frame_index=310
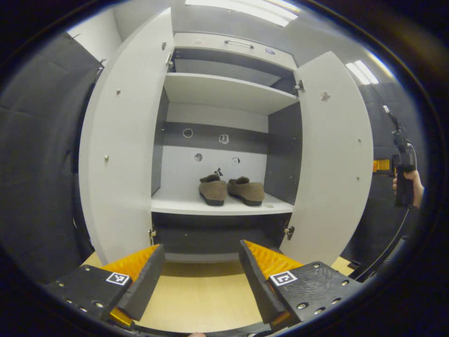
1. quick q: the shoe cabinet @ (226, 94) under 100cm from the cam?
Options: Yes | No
Yes
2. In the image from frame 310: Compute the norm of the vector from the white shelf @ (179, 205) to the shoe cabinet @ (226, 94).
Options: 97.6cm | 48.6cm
48.6cm
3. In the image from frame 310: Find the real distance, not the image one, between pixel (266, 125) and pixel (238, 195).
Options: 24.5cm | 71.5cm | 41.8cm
41.8cm
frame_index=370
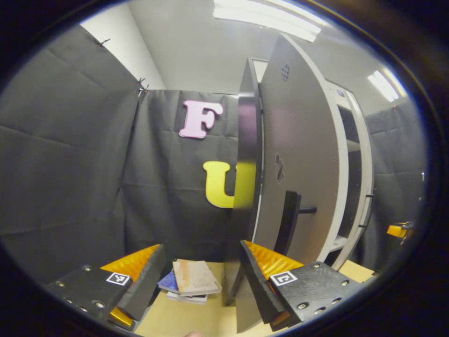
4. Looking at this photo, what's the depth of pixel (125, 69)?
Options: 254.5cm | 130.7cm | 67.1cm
67.1cm
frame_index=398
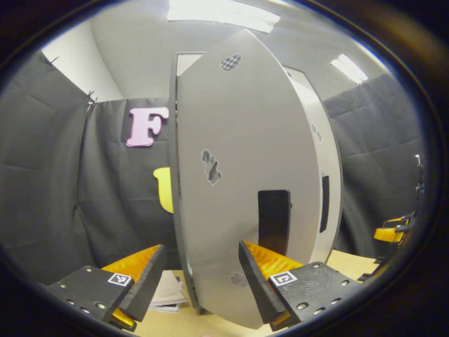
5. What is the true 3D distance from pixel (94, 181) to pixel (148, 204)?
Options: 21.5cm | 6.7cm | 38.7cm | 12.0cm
38.7cm
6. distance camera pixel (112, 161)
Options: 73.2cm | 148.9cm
73.2cm
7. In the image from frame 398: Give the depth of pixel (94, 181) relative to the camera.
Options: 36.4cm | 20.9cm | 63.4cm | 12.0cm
63.4cm
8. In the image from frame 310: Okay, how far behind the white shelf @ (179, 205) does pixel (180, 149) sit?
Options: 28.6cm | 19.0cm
19.0cm
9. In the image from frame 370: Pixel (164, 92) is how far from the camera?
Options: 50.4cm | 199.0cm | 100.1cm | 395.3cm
100.1cm
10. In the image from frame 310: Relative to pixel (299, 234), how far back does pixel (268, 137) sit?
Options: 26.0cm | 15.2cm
26.0cm
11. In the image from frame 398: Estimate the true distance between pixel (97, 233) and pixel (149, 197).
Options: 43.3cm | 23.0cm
43.3cm
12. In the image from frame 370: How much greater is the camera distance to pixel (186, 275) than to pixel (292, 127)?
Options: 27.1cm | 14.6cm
27.1cm
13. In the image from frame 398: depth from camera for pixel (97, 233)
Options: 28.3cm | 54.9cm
54.9cm
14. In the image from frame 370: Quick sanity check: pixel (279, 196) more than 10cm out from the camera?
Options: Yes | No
Yes
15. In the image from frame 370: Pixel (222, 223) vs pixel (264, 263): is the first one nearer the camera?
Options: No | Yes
No
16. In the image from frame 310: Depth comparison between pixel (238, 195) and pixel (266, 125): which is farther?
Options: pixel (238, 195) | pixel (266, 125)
pixel (266, 125)
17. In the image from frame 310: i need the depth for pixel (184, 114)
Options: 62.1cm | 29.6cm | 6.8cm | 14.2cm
62.1cm
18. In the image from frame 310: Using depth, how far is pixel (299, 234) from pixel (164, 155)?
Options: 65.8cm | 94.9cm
65.8cm
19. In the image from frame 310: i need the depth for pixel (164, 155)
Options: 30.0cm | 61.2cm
61.2cm
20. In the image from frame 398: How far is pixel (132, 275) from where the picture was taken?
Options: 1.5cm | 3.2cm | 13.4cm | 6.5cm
6.5cm
